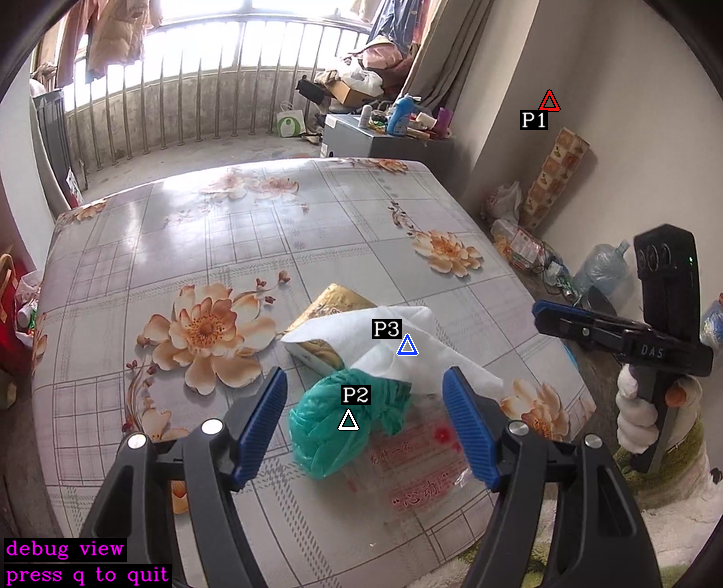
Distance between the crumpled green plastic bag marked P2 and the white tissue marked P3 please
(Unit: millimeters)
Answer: 64
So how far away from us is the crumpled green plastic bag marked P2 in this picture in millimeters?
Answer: 163
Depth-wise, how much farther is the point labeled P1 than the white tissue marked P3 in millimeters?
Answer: 821
